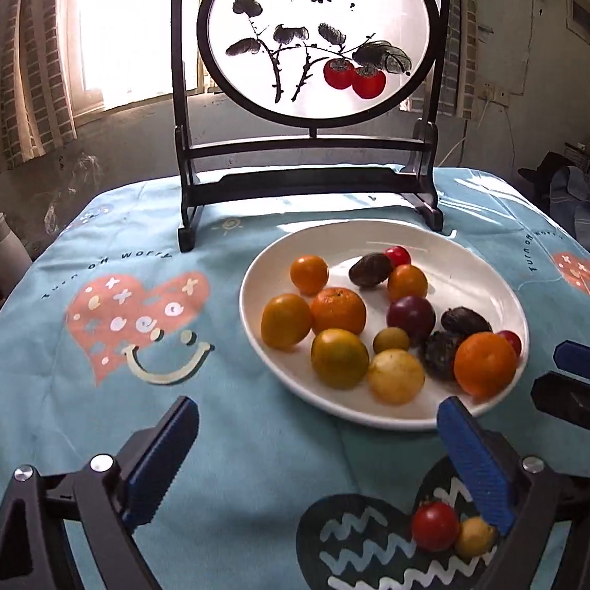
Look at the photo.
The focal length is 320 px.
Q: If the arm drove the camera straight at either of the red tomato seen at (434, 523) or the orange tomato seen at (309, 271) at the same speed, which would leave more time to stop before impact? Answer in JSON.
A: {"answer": "the orange tomato"}
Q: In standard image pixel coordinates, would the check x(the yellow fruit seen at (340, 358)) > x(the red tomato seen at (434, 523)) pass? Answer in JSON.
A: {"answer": "no"}
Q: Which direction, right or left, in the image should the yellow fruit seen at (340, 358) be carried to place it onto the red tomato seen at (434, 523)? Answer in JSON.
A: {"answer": "right"}
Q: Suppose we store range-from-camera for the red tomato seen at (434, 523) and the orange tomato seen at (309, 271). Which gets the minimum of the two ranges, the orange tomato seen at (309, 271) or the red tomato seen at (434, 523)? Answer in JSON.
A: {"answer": "the red tomato"}
